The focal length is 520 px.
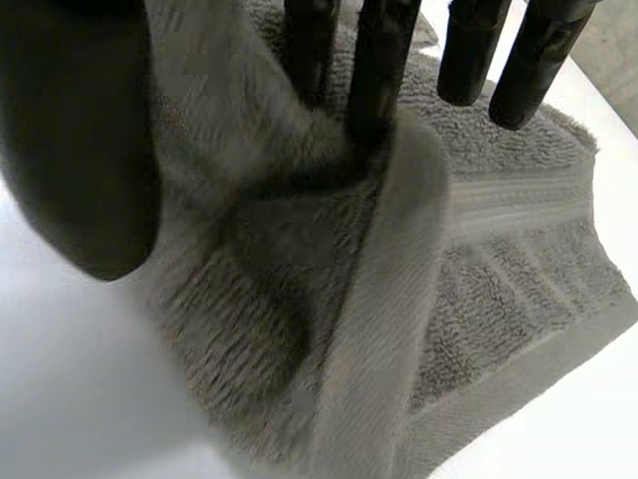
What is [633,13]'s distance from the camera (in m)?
0.585

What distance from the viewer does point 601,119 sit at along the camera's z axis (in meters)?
0.556

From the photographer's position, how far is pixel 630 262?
0.377 metres

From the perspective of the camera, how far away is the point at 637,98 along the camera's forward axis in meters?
0.589

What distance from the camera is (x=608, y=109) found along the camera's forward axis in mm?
592

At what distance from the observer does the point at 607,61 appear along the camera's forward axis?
0.609m

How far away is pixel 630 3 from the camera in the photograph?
0.586 meters

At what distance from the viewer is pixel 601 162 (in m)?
0.475

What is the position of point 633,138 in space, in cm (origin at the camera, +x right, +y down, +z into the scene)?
(35.0, -11.2, 57.8)

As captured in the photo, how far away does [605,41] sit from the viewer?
60.9 cm
